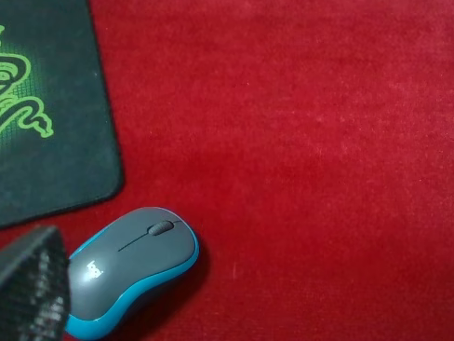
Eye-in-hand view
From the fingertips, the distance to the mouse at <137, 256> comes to 0.251m.
